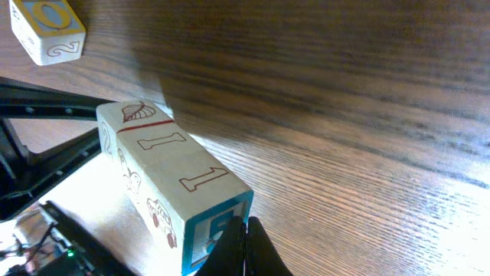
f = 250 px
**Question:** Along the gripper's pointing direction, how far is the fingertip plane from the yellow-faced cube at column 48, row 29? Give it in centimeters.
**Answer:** 10 centimeters

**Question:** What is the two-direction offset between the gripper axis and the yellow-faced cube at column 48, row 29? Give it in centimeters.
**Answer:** 12 centimeters to the left, 7 centimeters up

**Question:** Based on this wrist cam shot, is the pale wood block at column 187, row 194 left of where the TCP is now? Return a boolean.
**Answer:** true

